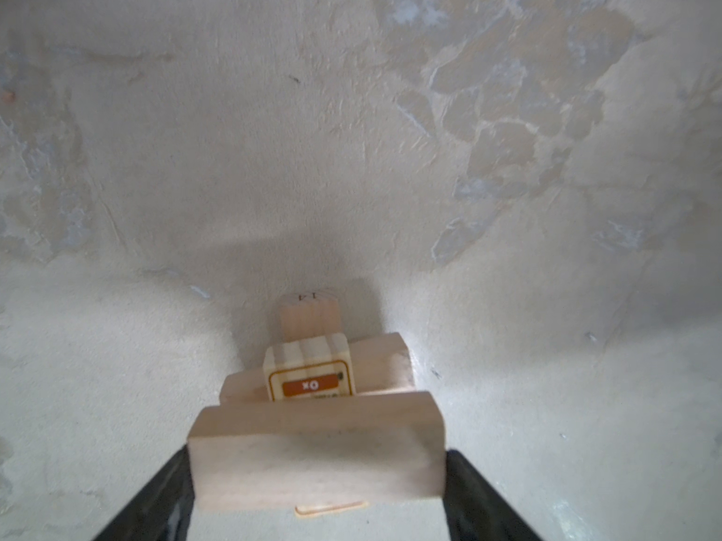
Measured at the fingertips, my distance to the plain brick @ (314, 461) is 0.006 meters.
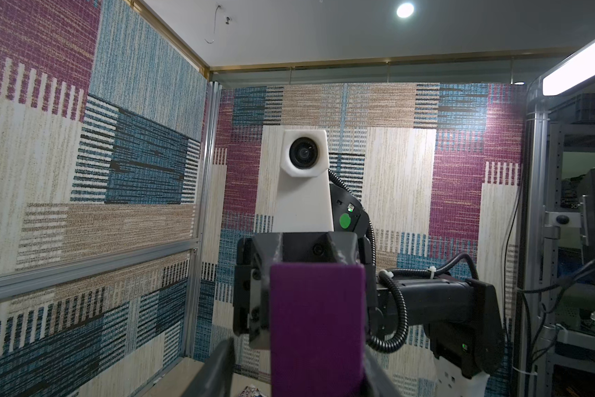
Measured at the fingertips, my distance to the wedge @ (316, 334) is 0.027 meters.
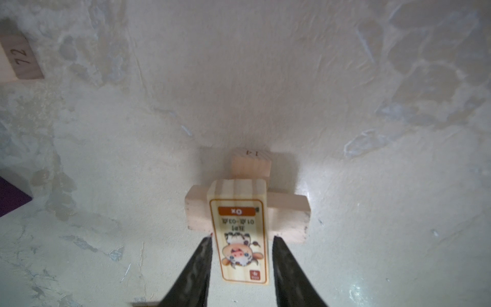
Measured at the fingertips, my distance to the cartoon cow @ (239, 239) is 0.007 meters.
